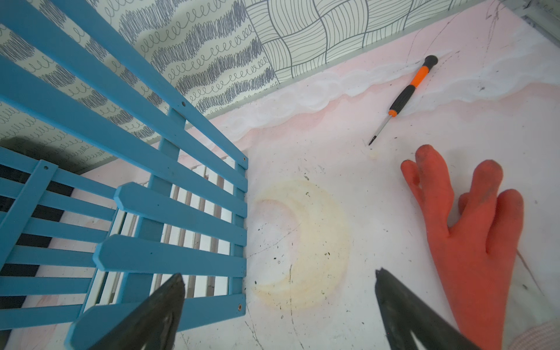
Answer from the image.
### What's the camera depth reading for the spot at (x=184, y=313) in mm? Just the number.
165

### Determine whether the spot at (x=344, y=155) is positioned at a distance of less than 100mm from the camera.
no

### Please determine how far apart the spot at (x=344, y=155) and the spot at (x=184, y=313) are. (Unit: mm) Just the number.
241

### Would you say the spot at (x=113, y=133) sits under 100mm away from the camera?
no

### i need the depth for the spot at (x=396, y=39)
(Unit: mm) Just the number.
319

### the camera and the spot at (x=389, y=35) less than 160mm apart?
no

